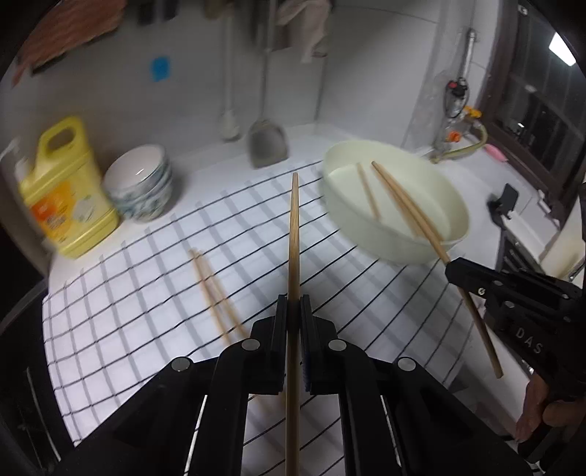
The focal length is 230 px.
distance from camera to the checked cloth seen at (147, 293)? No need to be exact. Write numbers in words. ten inches
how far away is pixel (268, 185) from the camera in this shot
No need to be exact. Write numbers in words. fifteen inches
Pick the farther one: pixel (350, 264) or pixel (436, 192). pixel (436, 192)
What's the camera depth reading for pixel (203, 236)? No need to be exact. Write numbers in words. twelve inches
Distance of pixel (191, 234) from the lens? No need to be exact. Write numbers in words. twelve inches
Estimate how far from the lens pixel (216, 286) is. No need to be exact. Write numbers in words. eleven inches
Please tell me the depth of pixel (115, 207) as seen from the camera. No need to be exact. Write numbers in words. eleven inches
